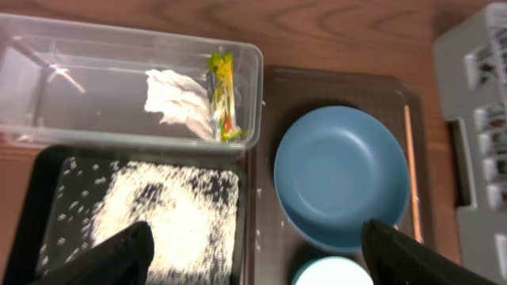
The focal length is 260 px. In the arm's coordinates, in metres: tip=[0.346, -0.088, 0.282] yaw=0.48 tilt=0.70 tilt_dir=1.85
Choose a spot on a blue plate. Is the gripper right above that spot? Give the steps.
Blue plate: pixel (342, 183)
Where the gripper would land: (221, 209)
Error right in the image ~ 0.185 m
Error up in the image ~ 0.040 m
Image right, in the arm's axes = (cos(yaw), sin(yaw)) = (cos(0.48), sin(0.48)) = (0.887, 0.462)
Image up, in the arm's axes = (-sin(yaw), cos(yaw)) = (-0.462, 0.887)
Move = error right * image right + error up * image up = 0.185 * (0.887, 0.462) + 0.040 * (-0.462, 0.887) = (0.146, 0.121) m
New position = tip + move = (0.346, -0.088) + (0.146, 0.121) = (0.492, 0.033) m
Length of the move = sqrt(0.146**2 + 0.121**2) = 0.190 m
Lined up (within 0.02 m)? 0.190 >= 0.02, so no
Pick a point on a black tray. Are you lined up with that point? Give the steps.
Black tray: pixel (40, 213)
Where the gripper would land: (221, 209)
Error right in the image ~ -0.229 m
Error up in the image ~ -0.007 m
Image right, in the arm's axes = (cos(yaw), sin(yaw)) = (cos(0.48), sin(0.48)) = (0.887, 0.462)
Image up, in the arm's axes = (-sin(yaw), cos(yaw)) = (-0.462, 0.887)
Move = error right * image right + error up * image up = -0.229 * (0.887, 0.462) + (-0.007) * (-0.462, 0.887) = (-0.200, -0.112) m
New position = tip + move = (0.346, -0.088) + (-0.200, -0.112) = (0.146, -0.200) m
Length of the move = sqrt((-0.200)**2 + (-0.112)**2) = 0.229 m
Lined up (within 0.02 m)? 0.229 >= 0.02, so no
